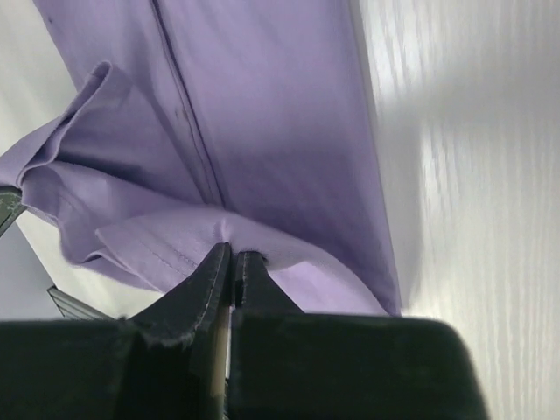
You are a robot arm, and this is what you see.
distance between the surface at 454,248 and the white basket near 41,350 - No white basket in view.
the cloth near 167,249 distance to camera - 0.169 metres.
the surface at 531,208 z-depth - 0.157 metres.
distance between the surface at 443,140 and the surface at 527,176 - 0.033 metres.
